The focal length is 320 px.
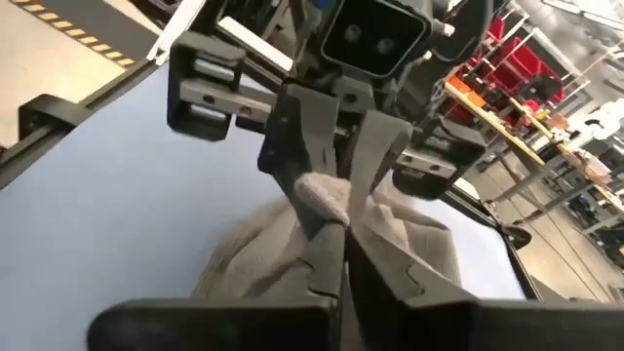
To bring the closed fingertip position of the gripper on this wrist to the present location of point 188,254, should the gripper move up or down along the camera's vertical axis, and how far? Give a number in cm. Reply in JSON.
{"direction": "down", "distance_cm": 4.4}

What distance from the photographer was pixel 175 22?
0.406m

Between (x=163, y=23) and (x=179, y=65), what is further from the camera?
(x=163, y=23)

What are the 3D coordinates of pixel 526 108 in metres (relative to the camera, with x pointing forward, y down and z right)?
(3.686, -0.803, 2.501)

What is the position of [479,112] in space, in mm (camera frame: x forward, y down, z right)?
(2997, -613, 1580)

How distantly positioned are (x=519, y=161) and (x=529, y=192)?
38.0 centimetres

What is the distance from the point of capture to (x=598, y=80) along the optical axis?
3.874 meters

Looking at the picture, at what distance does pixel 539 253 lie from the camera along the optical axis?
3.312 meters

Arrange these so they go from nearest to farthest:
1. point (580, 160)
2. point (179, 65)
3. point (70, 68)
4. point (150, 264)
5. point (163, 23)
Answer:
point (179, 65), point (150, 264), point (163, 23), point (70, 68), point (580, 160)

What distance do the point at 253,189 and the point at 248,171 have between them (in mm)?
26

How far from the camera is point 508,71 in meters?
3.972

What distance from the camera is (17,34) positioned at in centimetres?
134.8

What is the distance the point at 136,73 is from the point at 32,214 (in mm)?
209

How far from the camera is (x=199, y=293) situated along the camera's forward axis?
0.771 feet

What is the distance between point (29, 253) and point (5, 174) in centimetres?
6.5

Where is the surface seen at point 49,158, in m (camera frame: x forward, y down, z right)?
(0.235, -0.014, -0.199)

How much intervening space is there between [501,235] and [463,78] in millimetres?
3150

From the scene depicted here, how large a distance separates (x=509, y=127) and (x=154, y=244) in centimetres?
383.3

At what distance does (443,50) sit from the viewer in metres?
0.500

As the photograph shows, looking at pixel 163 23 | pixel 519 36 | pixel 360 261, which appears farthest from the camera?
pixel 519 36

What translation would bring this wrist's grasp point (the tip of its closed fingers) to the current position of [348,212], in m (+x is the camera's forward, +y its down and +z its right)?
(0.021, -0.004, 0.004)

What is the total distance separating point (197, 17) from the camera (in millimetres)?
423

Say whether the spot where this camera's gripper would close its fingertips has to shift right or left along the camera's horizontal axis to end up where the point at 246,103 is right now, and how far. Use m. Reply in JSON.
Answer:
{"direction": "left", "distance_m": 0.046}

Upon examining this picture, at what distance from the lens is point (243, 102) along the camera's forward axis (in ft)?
0.550

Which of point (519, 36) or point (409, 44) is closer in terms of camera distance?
point (409, 44)

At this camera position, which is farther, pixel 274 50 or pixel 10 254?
pixel 274 50

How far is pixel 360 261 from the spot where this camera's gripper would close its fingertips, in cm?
3.0
